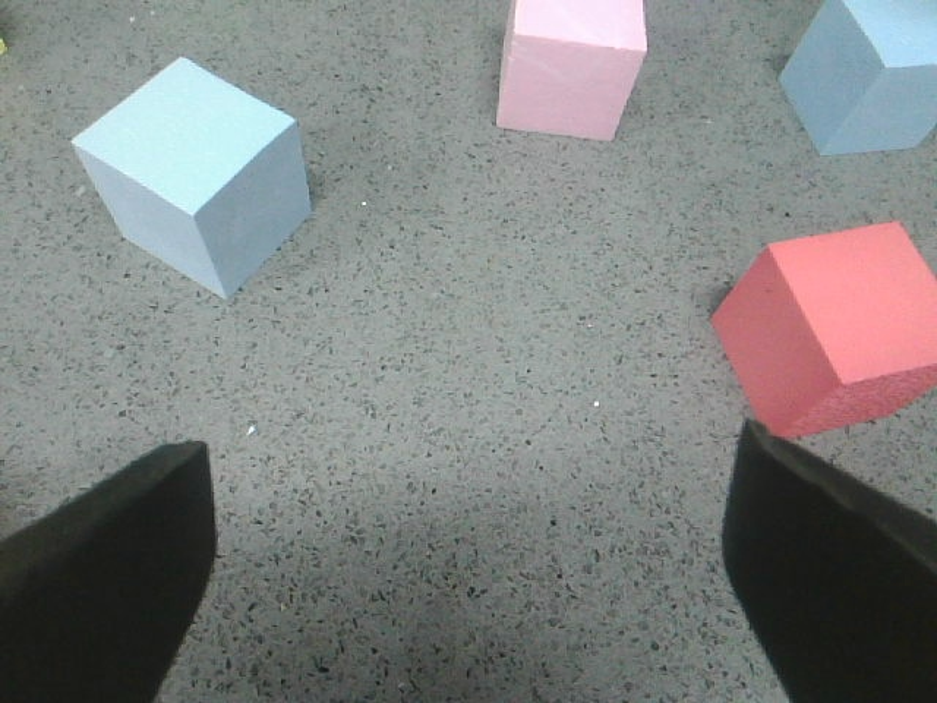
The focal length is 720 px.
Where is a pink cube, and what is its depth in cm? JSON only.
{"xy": [827, 325], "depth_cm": 26.4}
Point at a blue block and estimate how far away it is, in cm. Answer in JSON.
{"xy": [193, 164], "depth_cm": 27.3}
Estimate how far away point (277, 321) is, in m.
0.31
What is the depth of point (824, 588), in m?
0.08
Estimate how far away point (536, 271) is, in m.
0.34
